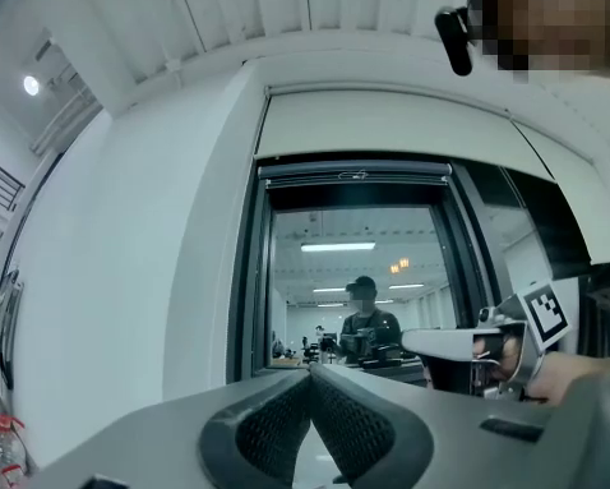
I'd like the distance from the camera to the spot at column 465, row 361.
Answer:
About 138 millimetres.
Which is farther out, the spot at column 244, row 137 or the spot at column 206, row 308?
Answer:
The spot at column 244, row 137.
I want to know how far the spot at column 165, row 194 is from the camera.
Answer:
About 432 millimetres.
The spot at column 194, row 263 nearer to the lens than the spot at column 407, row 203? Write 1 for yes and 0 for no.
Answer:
1
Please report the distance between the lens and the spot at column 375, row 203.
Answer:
About 834 millimetres.
